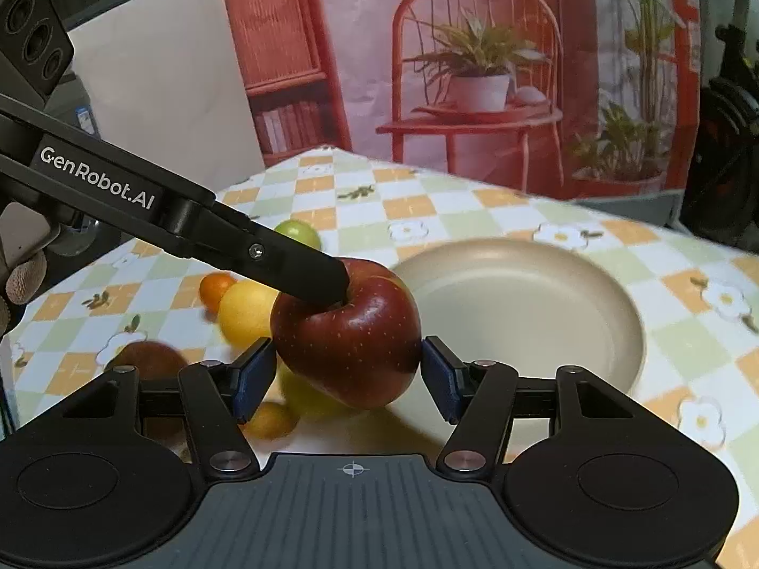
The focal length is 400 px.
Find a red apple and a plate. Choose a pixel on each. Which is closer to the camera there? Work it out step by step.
Red apple: at (356, 350), depth ≈ 12.9 cm
Plate: at (534, 307), depth ≈ 26.9 cm
Depths: 12.9 < 26.9
Closer to the camera: red apple
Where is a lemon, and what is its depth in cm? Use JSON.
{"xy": [246, 305], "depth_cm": 26.1}
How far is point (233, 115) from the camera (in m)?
1.144
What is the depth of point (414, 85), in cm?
82.4
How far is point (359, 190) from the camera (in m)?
0.511
